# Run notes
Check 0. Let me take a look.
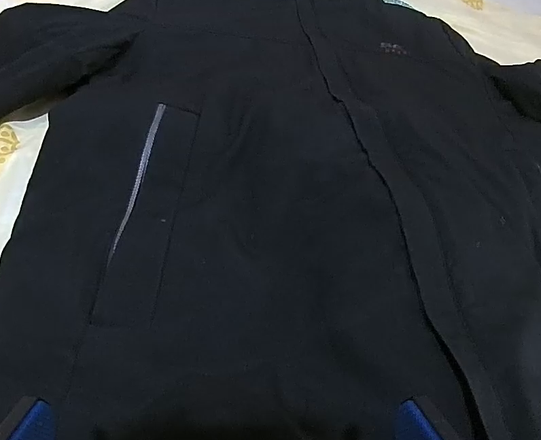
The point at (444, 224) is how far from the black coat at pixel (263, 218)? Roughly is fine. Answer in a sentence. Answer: It comes to 5 inches.
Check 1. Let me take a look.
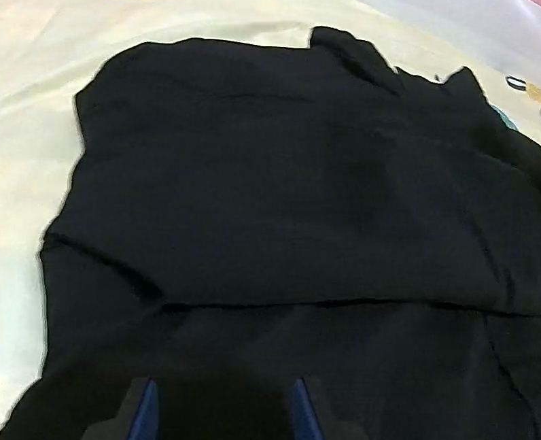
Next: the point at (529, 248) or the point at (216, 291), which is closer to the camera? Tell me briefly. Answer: Should be the point at (216, 291).
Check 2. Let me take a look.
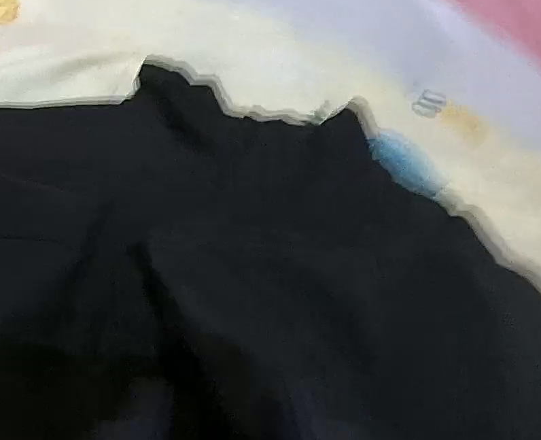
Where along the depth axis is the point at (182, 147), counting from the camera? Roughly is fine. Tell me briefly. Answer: Roughly 10 inches.
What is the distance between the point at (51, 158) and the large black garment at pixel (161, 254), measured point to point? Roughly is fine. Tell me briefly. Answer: Somewhere around 4 inches.
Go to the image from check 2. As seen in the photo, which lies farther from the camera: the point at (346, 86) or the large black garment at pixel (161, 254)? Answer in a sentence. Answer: It would be the point at (346, 86).
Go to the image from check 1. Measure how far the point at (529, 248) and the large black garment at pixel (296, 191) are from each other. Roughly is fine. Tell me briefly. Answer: Around 7 inches, point to point.
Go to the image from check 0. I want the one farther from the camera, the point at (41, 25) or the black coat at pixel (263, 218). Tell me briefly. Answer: Looks like the point at (41, 25).
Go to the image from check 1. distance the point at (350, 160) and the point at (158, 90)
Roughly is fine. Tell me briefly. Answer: Just about 5 inches.
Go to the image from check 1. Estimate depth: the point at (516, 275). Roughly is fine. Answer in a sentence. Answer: Its depth is about 9 inches.
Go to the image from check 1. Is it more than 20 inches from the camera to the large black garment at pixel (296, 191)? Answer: no
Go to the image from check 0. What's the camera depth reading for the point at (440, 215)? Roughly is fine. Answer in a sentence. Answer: That's 10 inches.
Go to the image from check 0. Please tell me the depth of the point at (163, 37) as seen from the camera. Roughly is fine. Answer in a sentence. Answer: That's 16 inches.
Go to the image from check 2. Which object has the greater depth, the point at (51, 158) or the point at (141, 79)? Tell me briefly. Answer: the point at (141, 79)
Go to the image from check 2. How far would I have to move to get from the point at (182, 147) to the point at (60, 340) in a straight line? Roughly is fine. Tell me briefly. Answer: Looks like 6 inches.
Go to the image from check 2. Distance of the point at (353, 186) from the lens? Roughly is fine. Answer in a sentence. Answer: The depth is 12 inches.
